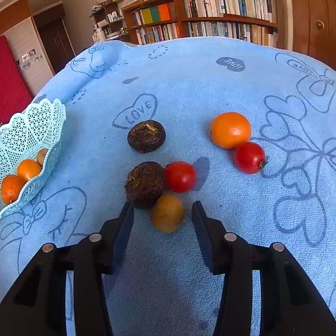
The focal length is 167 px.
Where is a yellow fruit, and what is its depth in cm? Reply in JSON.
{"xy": [168, 213], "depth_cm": 11.1}
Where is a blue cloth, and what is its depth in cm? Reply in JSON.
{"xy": [191, 88], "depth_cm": 23.9}
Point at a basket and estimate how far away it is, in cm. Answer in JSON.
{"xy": [29, 127], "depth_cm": 23.2}
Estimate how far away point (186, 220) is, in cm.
12.5
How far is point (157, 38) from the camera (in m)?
1.378
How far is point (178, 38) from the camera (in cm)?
120.1
